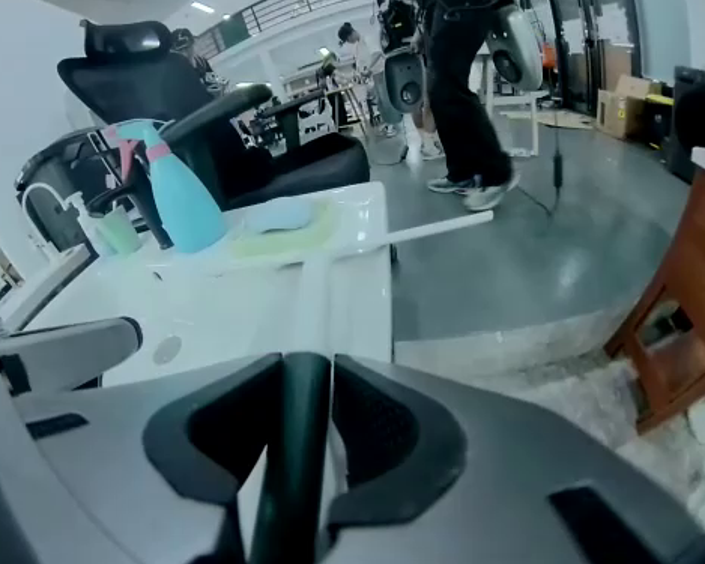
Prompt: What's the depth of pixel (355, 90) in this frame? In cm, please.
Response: Approximately 269.7 cm.

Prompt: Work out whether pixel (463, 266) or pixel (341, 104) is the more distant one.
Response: It's pixel (341, 104).

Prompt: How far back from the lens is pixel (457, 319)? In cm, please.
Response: Pixel (457, 319) sits about 66.8 cm away.

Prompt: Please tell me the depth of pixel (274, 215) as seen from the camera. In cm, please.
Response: About 23.5 cm.

